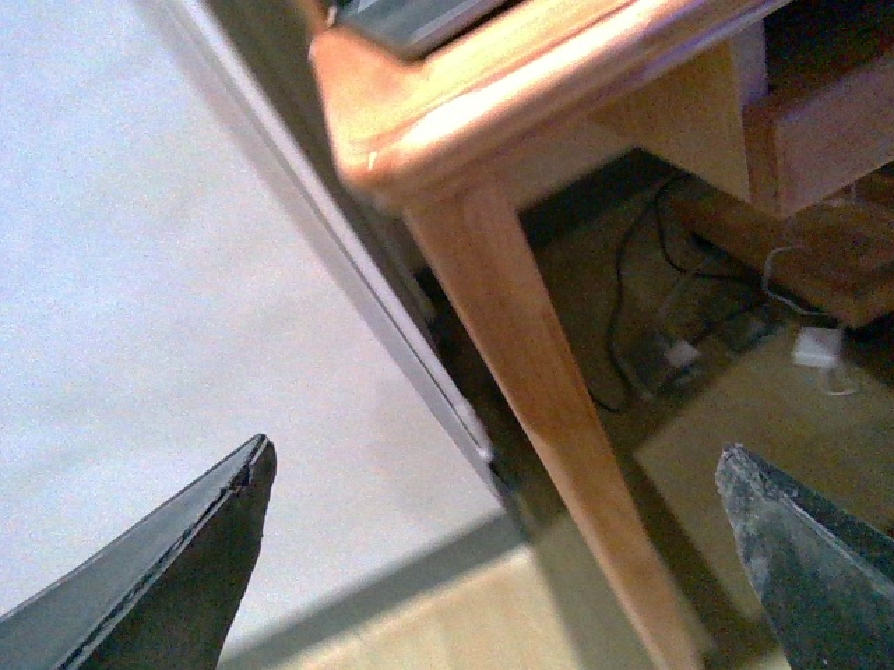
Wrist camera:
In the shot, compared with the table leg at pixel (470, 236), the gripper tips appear lower.
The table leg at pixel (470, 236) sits 0.119 m from the gripper's fingertips.
